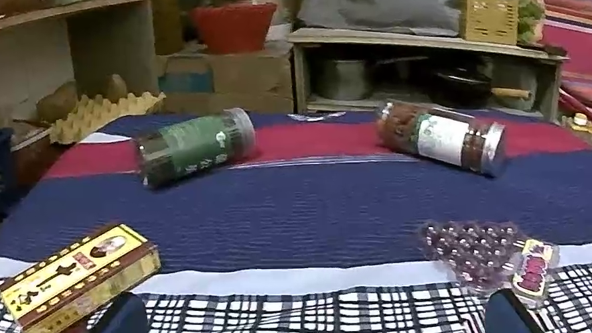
Q: If you average the pixel positions of the green-labelled jar at (193, 148) and the white-labelled jar at (440, 139), is the result to the right or left of the green-labelled jar at (193, 148)?
A: Right
Q: Which direction, right or left as seen in the image, should the green-labelled jar at (193, 148) be nudged to get it closer to the white-labelled jar at (440, 139)?
A: Right
